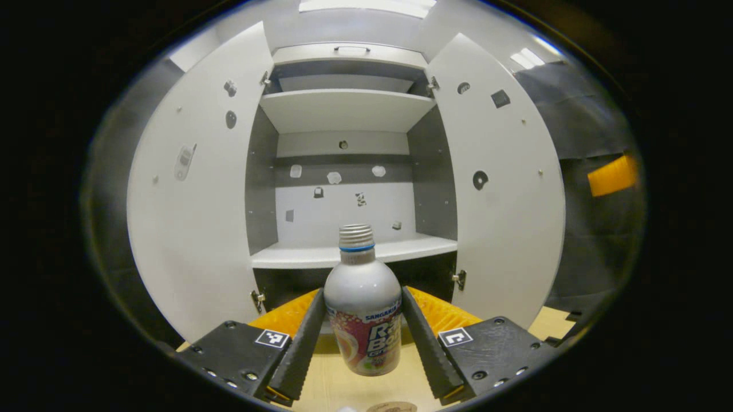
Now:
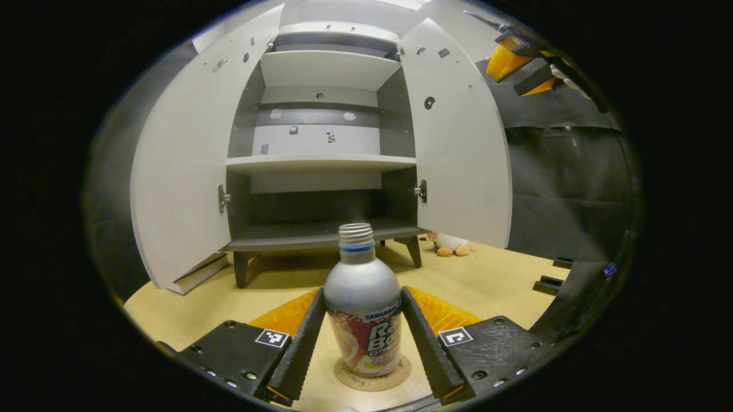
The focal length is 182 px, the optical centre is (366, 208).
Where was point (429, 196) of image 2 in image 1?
[467, 284]
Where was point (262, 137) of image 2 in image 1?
[285, 200]
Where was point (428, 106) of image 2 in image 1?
[478, 185]
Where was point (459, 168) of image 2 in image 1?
[503, 274]
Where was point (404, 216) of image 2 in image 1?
[440, 291]
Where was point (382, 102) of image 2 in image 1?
[415, 150]
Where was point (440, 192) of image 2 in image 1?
[478, 287]
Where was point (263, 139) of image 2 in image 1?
[286, 203]
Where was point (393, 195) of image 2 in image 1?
[430, 266]
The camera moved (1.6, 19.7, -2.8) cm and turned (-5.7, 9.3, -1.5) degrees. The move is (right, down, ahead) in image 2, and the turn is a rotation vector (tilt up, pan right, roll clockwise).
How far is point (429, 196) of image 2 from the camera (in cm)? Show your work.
In image 1: (467, 284)
Lens distortion: too large to triangulate
Estimated depth: about 40.1 cm
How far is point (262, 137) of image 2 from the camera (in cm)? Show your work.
In image 1: (285, 200)
Lens distortion: too large to triangulate
Estimated depth: about 52.5 cm
